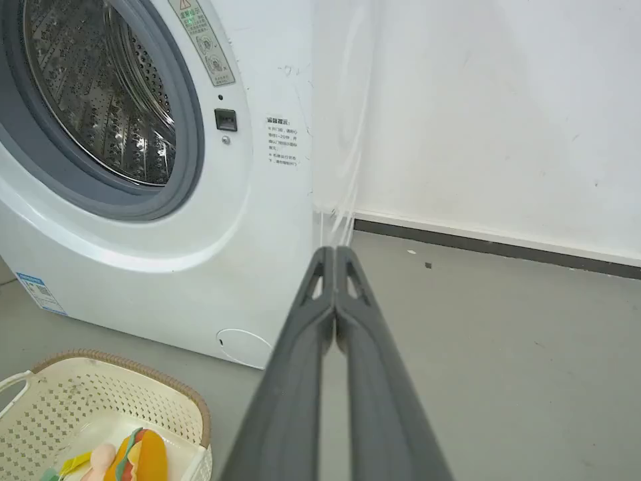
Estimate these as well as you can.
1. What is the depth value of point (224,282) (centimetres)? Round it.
47 cm
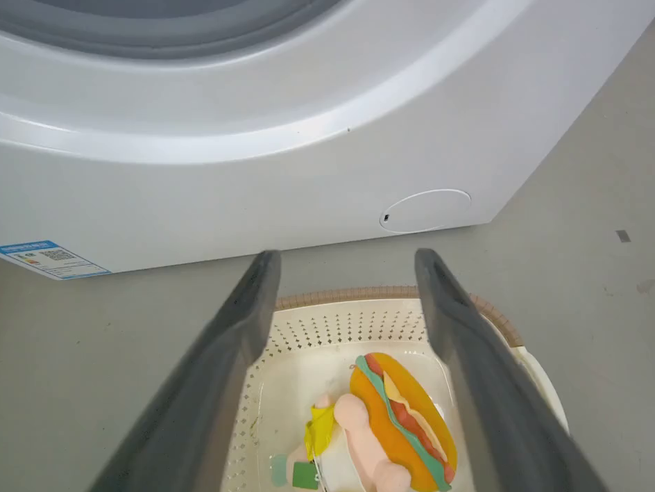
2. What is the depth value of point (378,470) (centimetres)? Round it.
31 cm
